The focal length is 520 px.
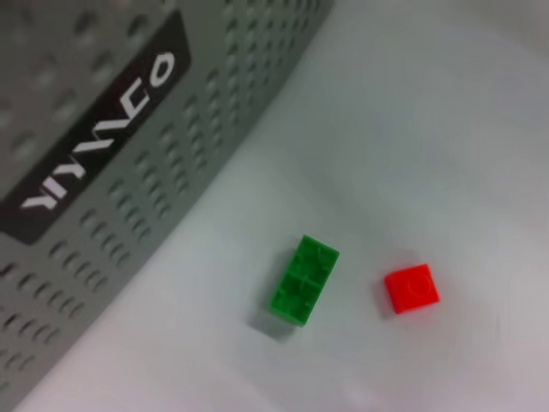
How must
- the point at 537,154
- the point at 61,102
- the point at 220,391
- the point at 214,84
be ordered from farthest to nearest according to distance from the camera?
the point at 537,154 > the point at 220,391 > the point at 214,84 > the point at 61,102

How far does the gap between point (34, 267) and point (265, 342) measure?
10.1 centimetres

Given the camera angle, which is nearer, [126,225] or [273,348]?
[126,225]

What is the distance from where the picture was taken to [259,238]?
211 millimetres

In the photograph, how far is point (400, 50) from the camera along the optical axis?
9.51 inches

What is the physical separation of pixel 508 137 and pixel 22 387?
0.212 m

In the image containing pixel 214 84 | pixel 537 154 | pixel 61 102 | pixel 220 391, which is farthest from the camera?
pixel 537 154

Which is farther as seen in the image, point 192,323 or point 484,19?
point 484,19

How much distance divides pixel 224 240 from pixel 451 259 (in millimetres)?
92

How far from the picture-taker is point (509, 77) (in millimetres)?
240

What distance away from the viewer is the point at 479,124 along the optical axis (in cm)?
23.2

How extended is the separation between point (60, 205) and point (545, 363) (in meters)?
0.185

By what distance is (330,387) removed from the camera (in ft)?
0.642

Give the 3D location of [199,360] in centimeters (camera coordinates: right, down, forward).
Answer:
(-2.6, 5.7, 19.6)

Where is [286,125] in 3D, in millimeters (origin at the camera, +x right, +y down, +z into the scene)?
(7, -36, 227)

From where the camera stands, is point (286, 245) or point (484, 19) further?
point (484, 19)

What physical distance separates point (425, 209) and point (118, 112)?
146mm

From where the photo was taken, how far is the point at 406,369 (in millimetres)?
199

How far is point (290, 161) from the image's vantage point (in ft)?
0.728

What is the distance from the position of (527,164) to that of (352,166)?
0.076 metres

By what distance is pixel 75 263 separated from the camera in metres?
0.138

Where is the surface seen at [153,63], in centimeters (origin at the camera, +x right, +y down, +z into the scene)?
(-2.5, -3.1, 11.2)

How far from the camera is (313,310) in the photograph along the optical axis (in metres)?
0.204
